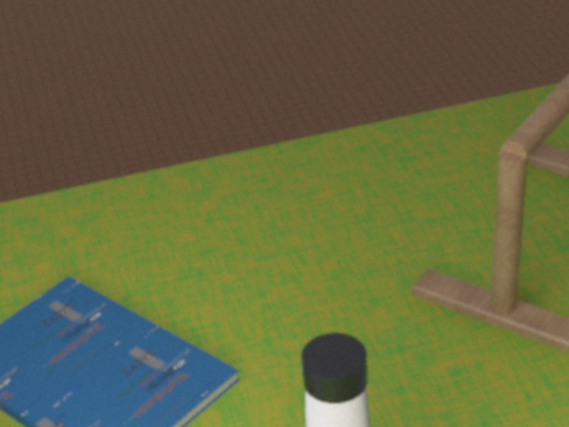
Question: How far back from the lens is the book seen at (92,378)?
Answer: 953 mm.

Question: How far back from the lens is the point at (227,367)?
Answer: 953 mm.

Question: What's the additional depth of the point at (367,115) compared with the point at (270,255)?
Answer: 1531 mm.

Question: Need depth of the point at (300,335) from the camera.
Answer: 993 mm.

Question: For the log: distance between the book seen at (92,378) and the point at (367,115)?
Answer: 1732 mm.

